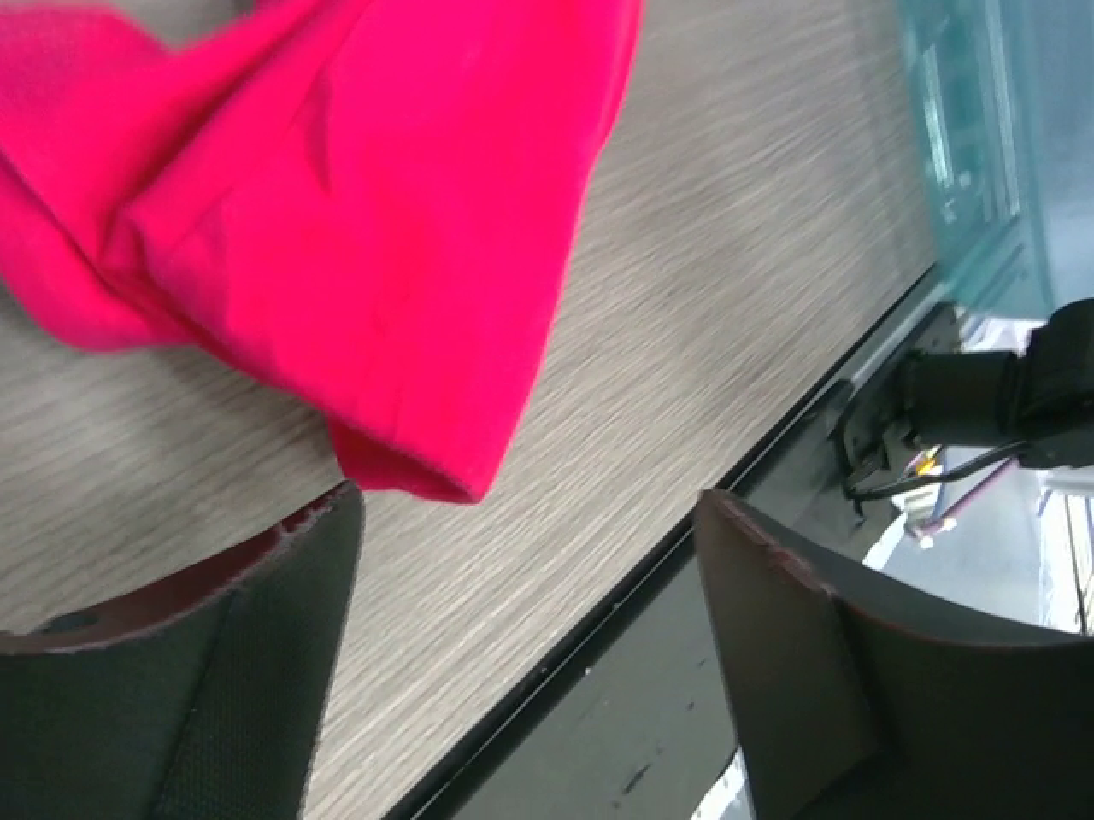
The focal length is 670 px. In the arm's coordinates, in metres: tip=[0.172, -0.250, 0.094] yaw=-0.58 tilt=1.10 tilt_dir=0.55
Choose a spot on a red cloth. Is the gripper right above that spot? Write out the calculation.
Red cloth: pixel (325, 195)
Where the gripper would land: (494, 492)
Offset right in the image ≈ -0.044 m
Offset up in the image ≈ 0.061 m
Image right, in the arm's axes = (cos(yaw), sin(yaw)) = (cos(-0.58), sin(-0.58)) = (0.836, -0.548)
Image up, in the arm's axes = (-sin(yaw), cos(yaw)) = (0.548, 0.836)
Move = offset right × image right + offset up × image up = -0.044 × (0.836, -0.548) + 0.061 × (0.548, 0.836) = (-0.003, 0.075) m
Target = tip + move = (0.172, -0.250) + (-0.003, 0.075) = (0.169, -0.175) m
Length of the move = √((-0.003)² + 0.075²) = 0.075 m
Lined up (within 0.02 m)? 0.075 ≥ 0.02, so no
